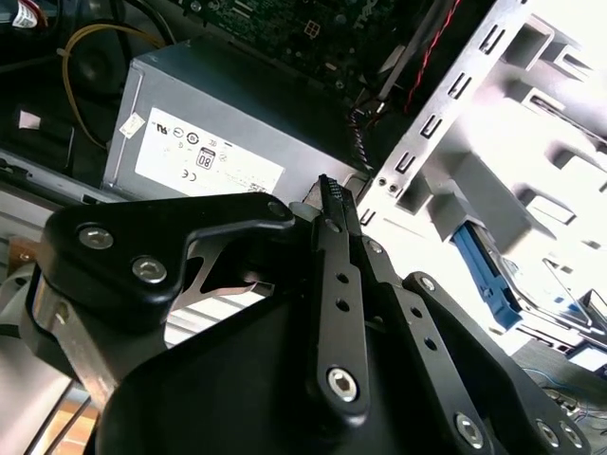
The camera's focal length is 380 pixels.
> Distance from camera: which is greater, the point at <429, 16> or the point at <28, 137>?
point at <28, 137>
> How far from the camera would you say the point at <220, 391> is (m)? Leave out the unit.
0.06
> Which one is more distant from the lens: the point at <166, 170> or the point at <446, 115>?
point at <166, 170>
